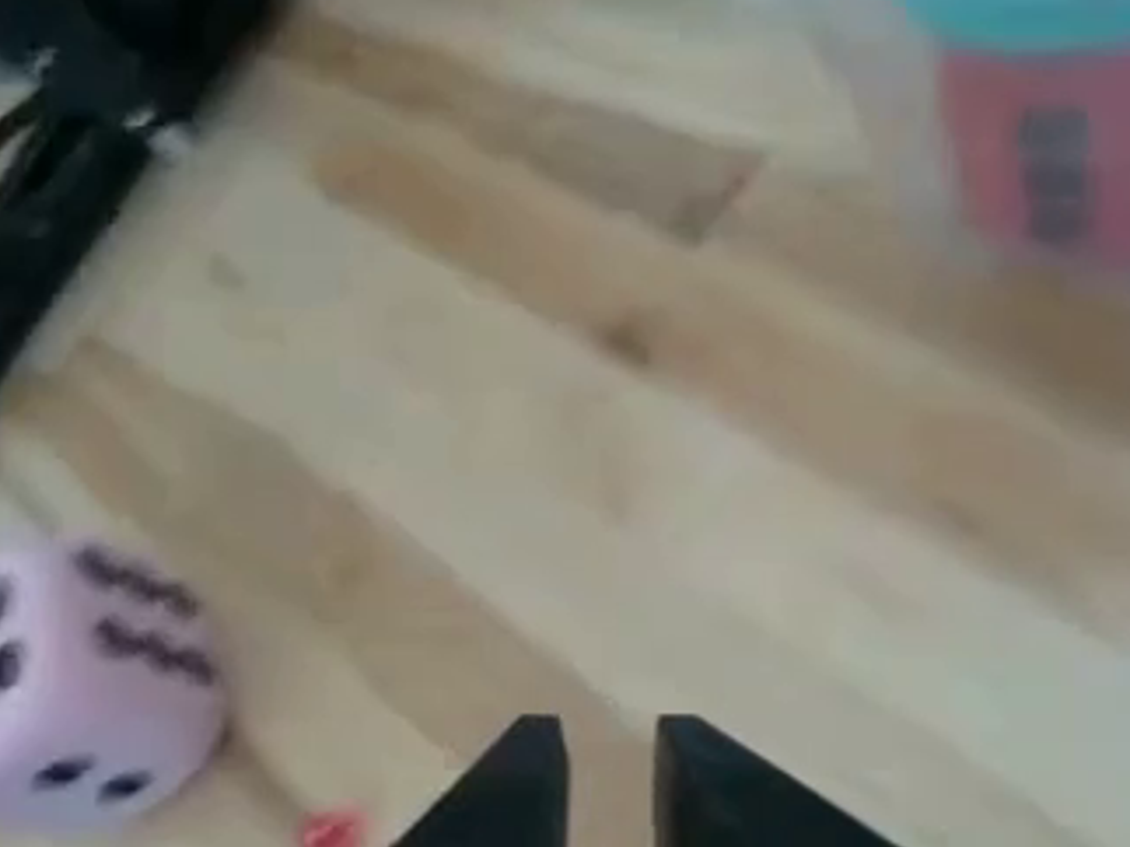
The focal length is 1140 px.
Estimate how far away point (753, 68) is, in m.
0.38
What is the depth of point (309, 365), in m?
0.44
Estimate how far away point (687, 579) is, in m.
0.34
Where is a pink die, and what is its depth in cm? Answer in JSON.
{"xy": [61, 712], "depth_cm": 34.8}
